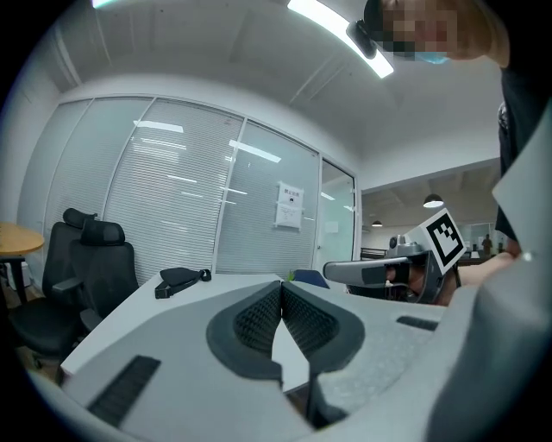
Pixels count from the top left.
Looking through the camera, the spot at (251,154) is about 123 cm away.
From the viewpoint, the spot at (286,196) is farther than the spot at (171,180) by approximately 49 cm.
Of the spot at (210,285) and the spot at (376,286), the camera is closer to the spot at (376,286).
The depth at the spot at (299,175) is 148 cm.
The photo places the spot at (156,229) at a depth of 81 cm.
